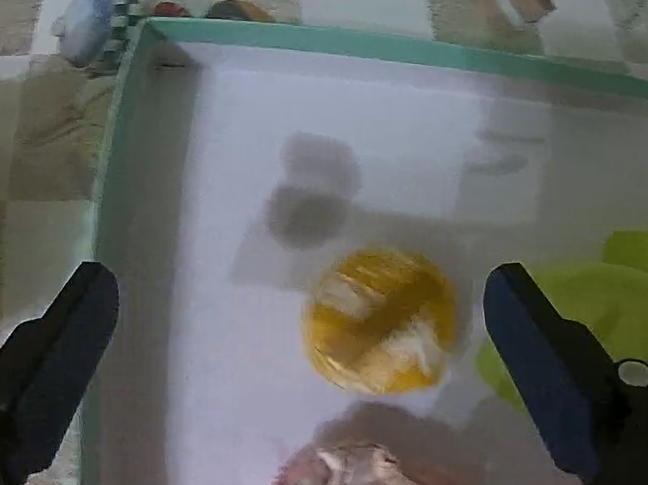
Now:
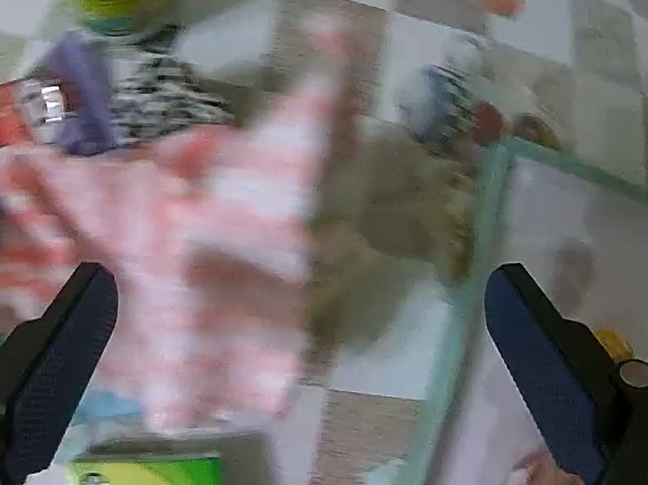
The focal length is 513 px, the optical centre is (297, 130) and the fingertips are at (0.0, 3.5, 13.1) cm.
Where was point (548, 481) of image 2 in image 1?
out of view
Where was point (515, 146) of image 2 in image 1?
[162, 30]
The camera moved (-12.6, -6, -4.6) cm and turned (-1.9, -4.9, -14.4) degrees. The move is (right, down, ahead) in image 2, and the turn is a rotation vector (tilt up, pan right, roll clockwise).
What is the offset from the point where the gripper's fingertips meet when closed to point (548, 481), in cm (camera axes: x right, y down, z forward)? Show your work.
Match in image 1: out of view, so can't triangulate
Depth ≈ 17.1 cm
Right of the camera ≈ 11.4 cm
Down from the camera ≈ 15.9 cm
From the fingertips = (right, down, depth) − fingertips = (11.4, 15.9, 17.1) − (0.0, 3.5, 13.1) = (11.4, 12.4, 4.0) cm
Between the fingers? no
